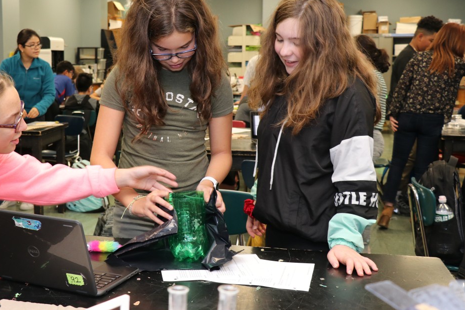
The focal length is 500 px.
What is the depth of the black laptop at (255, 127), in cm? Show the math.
Opposite edges: (255, 111), (255, 143)
Actual span ≈ 21.7 cm
Span in the image = 143 - 111 = 32 px
Depth = focal length * actual span / span in the image = 500 * 21.7 / 32 = 339.1 cm
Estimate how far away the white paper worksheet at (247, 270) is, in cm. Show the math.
Opposite edges: (161, 271), (310, 281)
Actual span ≈ 35.4 cm
Span in the image = sqrt((310 - 161)^2 + (281 - 271)^2) = 149 px
Depth = focal length * actual span / span in the image = 500 * 35.4 / 149 = 118.8 cm
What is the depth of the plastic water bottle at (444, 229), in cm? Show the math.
Opposite edges: (444, 195), (447, 263)
Actual span ≈ 28.9 cm
Span in the image = sqrt((447 - 444)^2 + (263 - 195)^2) = 68 px
Depth = focal length * actual span / span in the image = 500 * 28.9 / 68 = 212.5 cm
